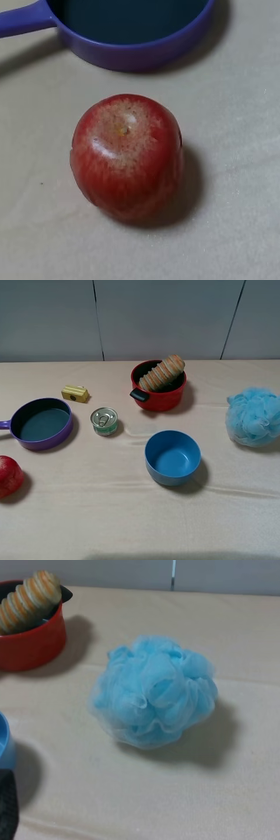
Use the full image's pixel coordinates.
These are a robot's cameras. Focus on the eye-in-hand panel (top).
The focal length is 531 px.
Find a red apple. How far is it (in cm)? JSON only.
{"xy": [128, 155], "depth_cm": 31.8}
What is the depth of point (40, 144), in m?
0.40
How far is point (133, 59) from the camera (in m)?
0.41
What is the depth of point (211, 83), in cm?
42.3
